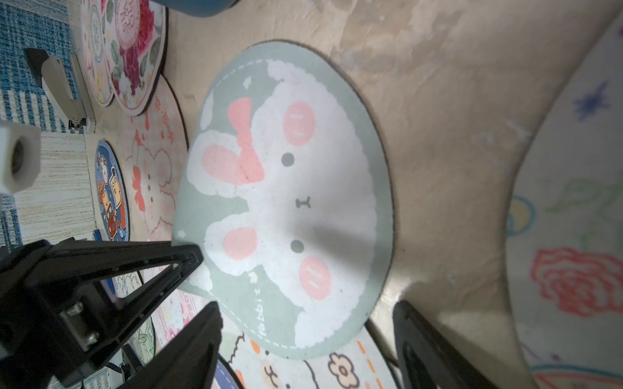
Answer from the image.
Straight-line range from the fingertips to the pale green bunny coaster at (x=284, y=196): 59 millimetres.
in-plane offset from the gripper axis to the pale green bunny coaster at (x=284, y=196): Left 14 millimetres; up 30 millimetres.
